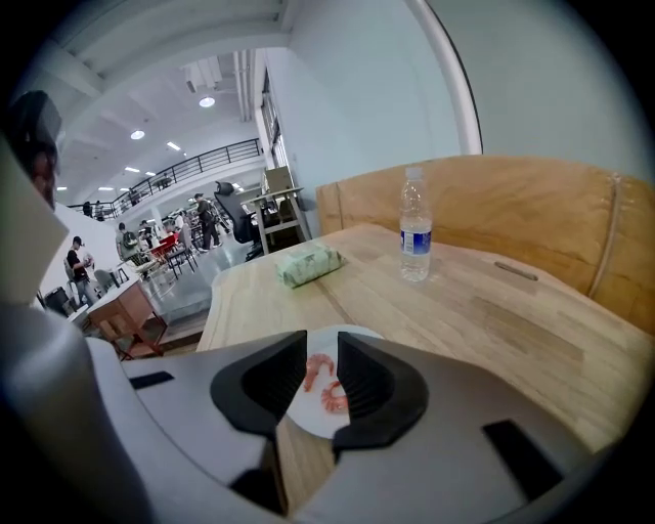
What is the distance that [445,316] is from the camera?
214 mm

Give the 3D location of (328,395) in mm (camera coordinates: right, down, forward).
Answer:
(2, 173, 156)

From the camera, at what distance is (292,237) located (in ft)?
8.745

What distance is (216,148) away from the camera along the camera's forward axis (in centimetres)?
419.1

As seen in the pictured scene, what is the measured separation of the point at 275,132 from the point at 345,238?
4.510m

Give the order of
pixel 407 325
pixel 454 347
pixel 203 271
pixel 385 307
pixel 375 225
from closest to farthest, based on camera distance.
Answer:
pixel 454 347, pixel 407 325, pixel 385 307, pixel 375 225, pixel 203 271

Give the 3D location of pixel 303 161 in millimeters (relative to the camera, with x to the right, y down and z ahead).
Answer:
(-274, -1169, 1685)

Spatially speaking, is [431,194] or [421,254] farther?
[431,194]

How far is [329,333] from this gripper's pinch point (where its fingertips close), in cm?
14.6

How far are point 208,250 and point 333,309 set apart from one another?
496.3 cm

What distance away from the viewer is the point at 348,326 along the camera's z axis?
0.239 m

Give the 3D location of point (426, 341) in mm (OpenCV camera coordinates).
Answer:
(148, 123, 189)

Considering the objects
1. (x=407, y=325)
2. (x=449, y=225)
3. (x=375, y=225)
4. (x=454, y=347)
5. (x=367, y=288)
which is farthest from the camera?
(x=375, y=225)

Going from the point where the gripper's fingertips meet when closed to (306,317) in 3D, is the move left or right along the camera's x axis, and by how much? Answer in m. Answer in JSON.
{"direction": "left", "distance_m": 0.032}

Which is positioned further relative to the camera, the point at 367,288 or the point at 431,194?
the point at 431,194

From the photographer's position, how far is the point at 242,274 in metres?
0.548

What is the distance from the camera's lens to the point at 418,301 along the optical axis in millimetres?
264

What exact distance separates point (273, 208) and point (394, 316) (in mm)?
2424

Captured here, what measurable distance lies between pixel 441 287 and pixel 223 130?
711.7 cm

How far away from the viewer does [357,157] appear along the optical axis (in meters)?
0.823

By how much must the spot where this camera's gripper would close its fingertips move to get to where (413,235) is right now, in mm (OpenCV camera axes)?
(175, -95, 165)

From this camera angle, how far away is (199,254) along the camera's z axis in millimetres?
3745

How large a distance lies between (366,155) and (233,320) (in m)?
0.942

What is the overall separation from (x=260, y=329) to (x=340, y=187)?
1022mm

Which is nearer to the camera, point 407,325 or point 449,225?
point 407,325

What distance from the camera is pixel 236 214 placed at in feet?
5.887

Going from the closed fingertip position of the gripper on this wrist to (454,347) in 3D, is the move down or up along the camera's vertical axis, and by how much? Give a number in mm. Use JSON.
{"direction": "down", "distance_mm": 74}
